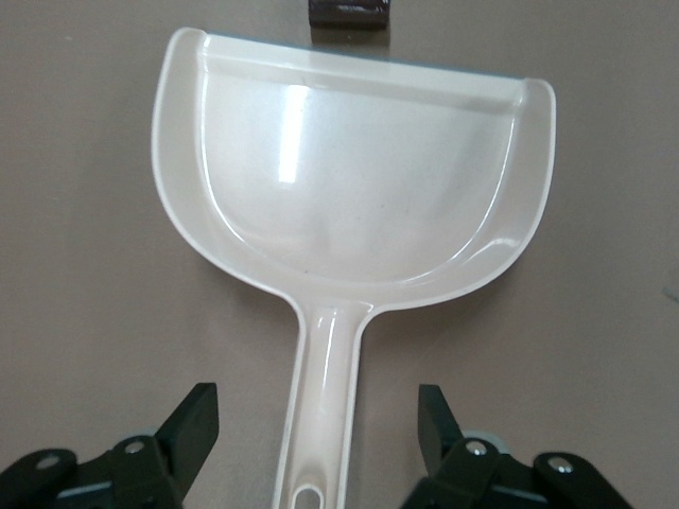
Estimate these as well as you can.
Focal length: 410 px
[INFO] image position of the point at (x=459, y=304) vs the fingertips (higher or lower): Higher.
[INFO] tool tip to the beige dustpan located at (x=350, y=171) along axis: 0.114 metres.
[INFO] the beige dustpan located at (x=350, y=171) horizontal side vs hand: Right.
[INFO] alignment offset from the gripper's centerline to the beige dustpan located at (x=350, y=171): 0.015 metres to the right, 0.110 metres up.
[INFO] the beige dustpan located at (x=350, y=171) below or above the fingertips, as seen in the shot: Above.
